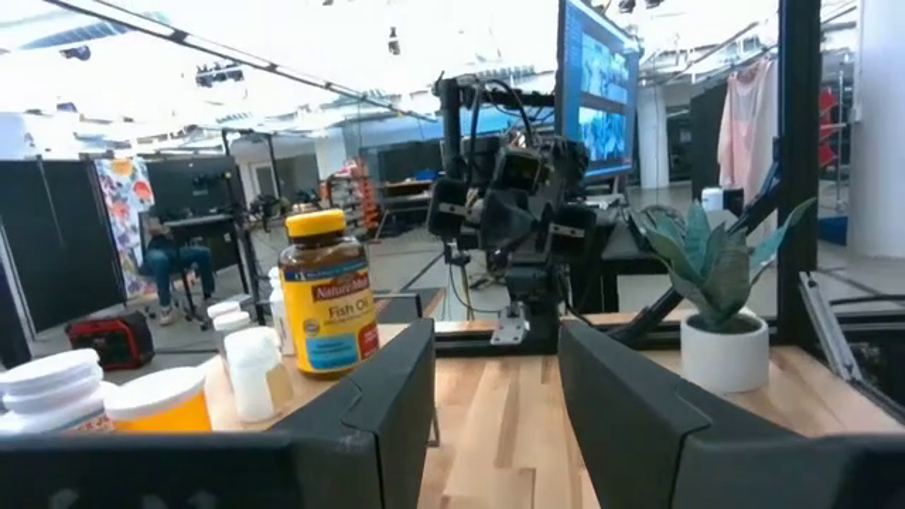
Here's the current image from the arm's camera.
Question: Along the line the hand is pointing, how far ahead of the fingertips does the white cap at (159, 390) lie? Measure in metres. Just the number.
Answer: 0.100

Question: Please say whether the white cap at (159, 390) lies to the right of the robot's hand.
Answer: no

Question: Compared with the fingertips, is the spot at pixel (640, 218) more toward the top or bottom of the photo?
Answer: top

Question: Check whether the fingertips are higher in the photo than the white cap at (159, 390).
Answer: yes

